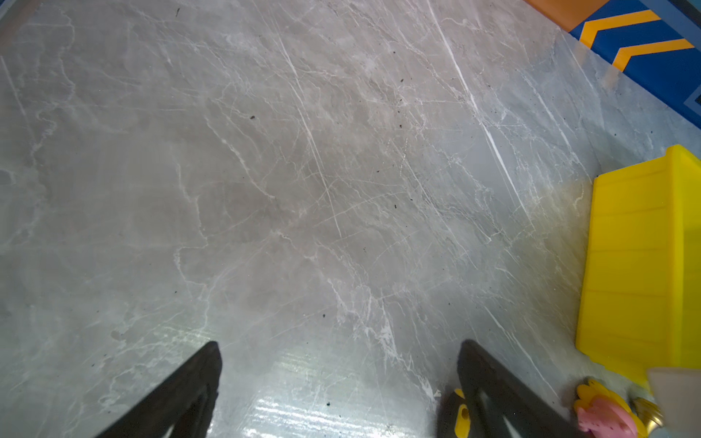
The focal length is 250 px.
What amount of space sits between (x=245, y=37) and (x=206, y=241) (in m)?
0.177

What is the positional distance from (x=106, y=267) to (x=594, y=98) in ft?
2.013

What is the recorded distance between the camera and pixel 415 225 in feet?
0.800

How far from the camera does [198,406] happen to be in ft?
0.262

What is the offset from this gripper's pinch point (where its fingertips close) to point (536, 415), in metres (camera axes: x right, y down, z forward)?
(0.049, -0.004, -0.032)

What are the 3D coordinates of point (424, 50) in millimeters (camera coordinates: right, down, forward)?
(96, -181, 289)

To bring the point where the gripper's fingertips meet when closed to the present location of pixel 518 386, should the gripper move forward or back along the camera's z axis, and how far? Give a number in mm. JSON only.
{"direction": "back", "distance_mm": 24}

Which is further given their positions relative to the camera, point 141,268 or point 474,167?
point 474,167

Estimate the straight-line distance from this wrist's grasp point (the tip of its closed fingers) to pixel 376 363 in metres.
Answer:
0.136

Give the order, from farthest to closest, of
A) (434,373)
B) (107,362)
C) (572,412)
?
(572,412) → (434,373) → (107,362)

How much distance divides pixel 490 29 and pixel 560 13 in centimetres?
18.5

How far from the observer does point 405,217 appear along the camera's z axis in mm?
242

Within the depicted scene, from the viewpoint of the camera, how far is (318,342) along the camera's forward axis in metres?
0.199

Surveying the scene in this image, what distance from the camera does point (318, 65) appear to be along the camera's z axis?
24.4 centimetres

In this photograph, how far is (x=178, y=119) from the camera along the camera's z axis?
198 mm

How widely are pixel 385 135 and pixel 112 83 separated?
0.231 m

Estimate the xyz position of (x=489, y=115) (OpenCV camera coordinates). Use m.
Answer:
(0.180, -0.115, 0.301)

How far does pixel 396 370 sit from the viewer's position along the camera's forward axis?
0.698 ft

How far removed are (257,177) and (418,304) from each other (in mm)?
180

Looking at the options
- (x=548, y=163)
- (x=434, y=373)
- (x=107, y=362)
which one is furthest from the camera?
(x=548, y=163)

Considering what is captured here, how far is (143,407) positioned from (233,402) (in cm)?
14.0

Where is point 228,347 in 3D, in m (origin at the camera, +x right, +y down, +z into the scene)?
(-0.084, 0.091, 0.180)

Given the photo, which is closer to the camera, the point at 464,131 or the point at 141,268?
the point at 141,268

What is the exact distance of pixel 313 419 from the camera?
0.617ft

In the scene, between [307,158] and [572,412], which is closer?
[307,158]

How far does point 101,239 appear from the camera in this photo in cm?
17.0

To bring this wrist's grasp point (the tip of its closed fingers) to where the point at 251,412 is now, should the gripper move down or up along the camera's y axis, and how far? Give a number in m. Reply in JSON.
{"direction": "down", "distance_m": 0.082}
